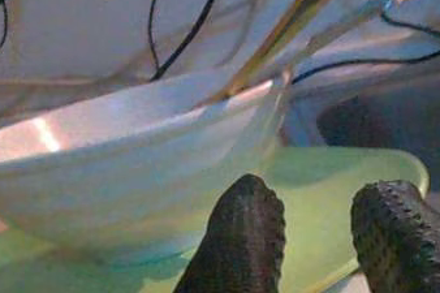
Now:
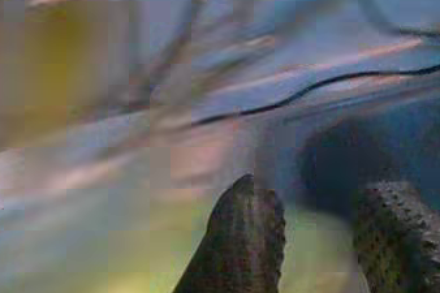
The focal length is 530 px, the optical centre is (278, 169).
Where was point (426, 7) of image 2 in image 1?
[419, 2]
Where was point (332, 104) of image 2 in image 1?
[336, 85]
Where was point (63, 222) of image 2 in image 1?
[237, 129]
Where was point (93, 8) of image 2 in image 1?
out of view
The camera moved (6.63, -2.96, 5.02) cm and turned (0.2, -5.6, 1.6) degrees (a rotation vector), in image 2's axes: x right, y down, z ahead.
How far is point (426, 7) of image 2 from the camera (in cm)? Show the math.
Match in image 1: (419, 2)
Lens distortion: small
Without the rotation = (419, 2) rotated by (-0.2, 5.6, -1.6) degrees = (471, -6)
Shift in x = 471 - 426 = 45 px
Pixels from centre = 471 - 278 = 193 px
Depth = (focal length * move right - pixels from centre * move ahead) / shift = (530 * 6.63 - 193 * 5.02) / 45 = (3513.9 - 968.86) / 45 = 2545.04 / 45 = 56.6 cm
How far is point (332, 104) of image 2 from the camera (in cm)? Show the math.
Match in image 1: (336, 85)
Lens distortion: small
Without the rotation = (336, 85) rotated by (-0.2, 5.6, -1.6) degrees = (387, 83)
Shift in x = 387 - 332 = 55 px
Pixels from centre = 387 - 278 = 109 px
Depth = (focal length * move right - pixels from centre * move ahead) / shift = (530 * 6.63 - 109 * 5.02) / 55 = (3513.9 - 547.18) / 55 = 2966.72 / 55 = 53.9 cm
